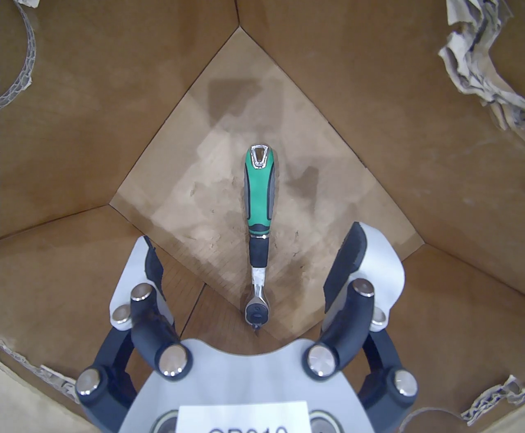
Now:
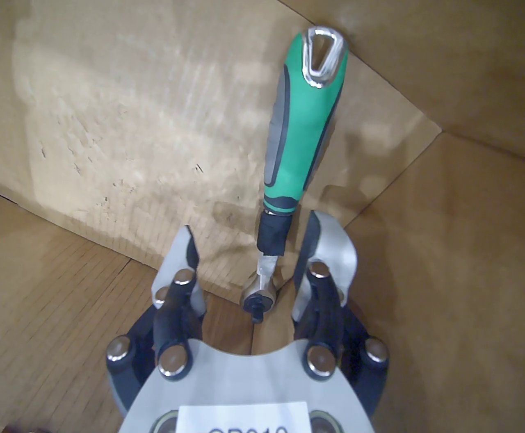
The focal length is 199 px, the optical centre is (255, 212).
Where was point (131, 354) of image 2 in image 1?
on the gripper
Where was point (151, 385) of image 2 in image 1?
on the gripper
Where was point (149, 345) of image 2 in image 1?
on the gripper
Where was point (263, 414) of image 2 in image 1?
on the gripper
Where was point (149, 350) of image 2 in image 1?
on the gripper
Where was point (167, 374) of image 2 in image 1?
on the gripper
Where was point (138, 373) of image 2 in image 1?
on the gripper
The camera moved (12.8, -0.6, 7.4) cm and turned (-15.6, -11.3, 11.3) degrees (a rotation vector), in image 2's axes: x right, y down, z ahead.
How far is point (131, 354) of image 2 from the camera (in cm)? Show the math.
Same point in image 1: it moves with the camera, so can't triangulate
Depth: about 6.5 cm
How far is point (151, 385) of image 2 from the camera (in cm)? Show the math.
Same point in image 1: it moves with the camera, so can't triangulate
Depth: about 5.3 cm
